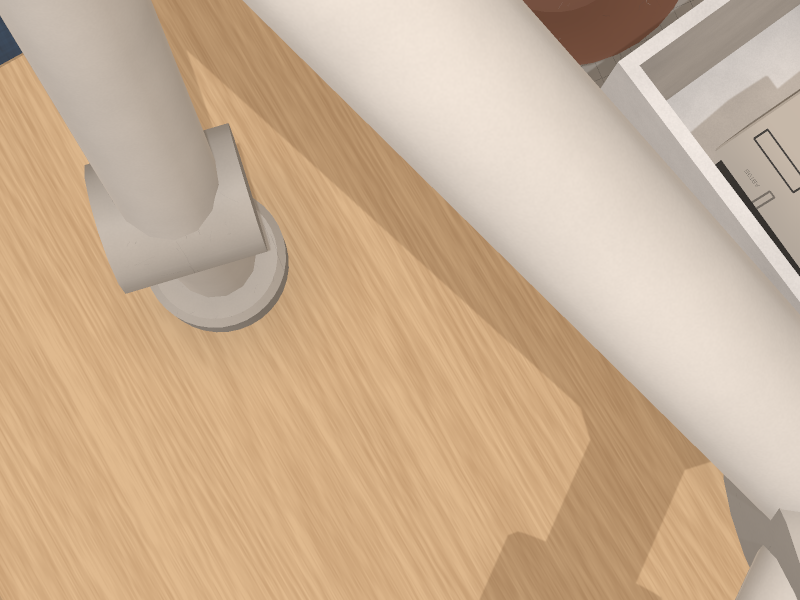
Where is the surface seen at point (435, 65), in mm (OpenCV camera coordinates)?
(7, -45, 267)

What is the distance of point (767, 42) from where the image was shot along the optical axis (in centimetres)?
73.2

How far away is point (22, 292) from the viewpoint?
71.0cm

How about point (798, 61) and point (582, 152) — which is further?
point (798, 61)

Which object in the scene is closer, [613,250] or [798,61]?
[613,250]

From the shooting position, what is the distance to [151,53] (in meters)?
0.41

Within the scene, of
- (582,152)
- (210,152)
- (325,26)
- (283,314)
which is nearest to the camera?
(325,26)

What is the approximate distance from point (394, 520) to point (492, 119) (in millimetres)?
454

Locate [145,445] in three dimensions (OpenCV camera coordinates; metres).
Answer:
(-0.130, 0.074, 0.704)

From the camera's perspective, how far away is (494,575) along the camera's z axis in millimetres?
702

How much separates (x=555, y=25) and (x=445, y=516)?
0.26 meters

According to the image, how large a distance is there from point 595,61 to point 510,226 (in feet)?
1.46

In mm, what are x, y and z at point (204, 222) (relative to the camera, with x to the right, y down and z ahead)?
(-74, -29, 521)

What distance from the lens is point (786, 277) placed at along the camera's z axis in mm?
499

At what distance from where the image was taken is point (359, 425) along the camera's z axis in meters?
0.71

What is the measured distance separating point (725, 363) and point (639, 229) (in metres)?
0.04

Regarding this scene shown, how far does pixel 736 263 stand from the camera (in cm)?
31.2

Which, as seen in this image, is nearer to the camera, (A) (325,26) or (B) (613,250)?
(A) (325,26)

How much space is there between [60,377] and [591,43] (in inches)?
12.75

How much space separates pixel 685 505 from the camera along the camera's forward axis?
708 millimetres

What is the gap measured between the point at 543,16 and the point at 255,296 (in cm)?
21.4

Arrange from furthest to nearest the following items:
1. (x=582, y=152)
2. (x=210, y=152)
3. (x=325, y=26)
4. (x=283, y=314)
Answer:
(x=283, y=314), (x=210, y=152), (x=582, y=152), (x=325, y=26)

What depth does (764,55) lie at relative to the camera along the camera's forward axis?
73.2 cm
